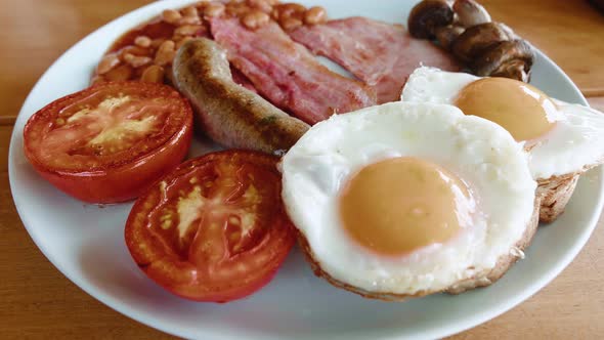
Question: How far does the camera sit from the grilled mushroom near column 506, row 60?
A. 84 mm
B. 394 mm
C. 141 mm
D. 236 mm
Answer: B

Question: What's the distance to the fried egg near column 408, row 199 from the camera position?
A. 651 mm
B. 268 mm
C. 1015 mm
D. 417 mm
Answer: B

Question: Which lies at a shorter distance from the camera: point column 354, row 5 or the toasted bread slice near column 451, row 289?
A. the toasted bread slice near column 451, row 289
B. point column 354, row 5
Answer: A

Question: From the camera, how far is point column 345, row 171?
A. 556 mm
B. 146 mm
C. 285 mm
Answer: C

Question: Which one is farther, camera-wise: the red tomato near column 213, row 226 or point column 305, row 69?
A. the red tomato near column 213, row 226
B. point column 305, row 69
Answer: B

